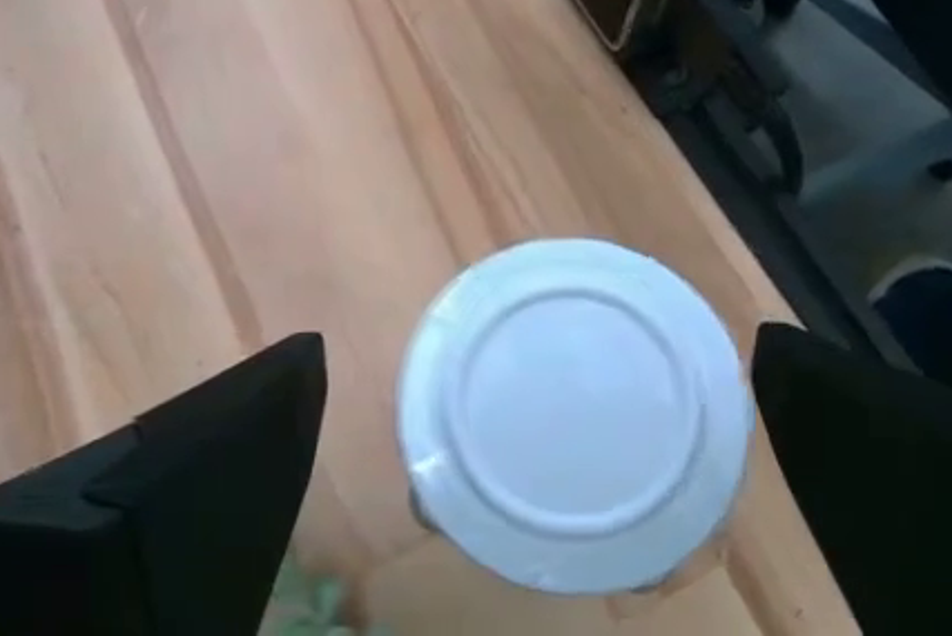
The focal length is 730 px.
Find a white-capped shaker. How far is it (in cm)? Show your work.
Location: (571, 409)
Opposite edges: (397, 417), (752, 417)
Size in pixels = 752 - 397 = 355 px
Real size ≈ 4.4 cm
Depth = focal length · real size / size in pixels = 730 · 4.4 / 355 = 9.0 cm
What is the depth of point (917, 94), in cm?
101.4
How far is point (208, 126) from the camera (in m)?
0.23
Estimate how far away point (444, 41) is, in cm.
23.6
